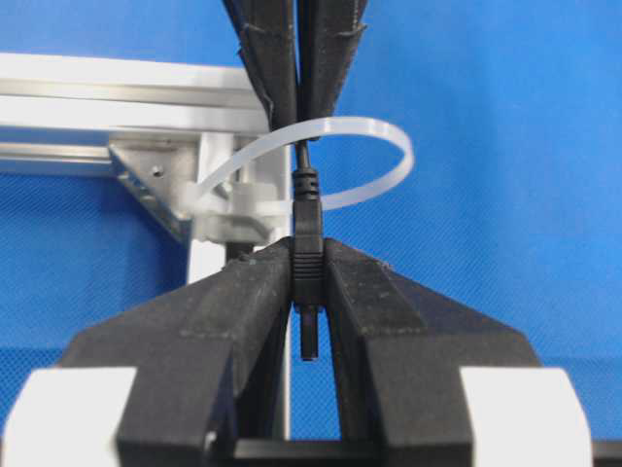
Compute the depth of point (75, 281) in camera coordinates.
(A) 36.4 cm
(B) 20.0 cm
(B) 20.0 cm
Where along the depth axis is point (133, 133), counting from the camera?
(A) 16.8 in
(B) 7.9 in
(B) 7.9 in
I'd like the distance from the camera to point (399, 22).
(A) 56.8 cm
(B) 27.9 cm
(B) 27.9 cm
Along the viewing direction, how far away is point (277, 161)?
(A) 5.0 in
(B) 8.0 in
(B) 8.0 in
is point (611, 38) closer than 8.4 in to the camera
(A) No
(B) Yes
(A) No
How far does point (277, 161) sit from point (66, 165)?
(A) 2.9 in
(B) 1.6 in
(A) 2.9 in
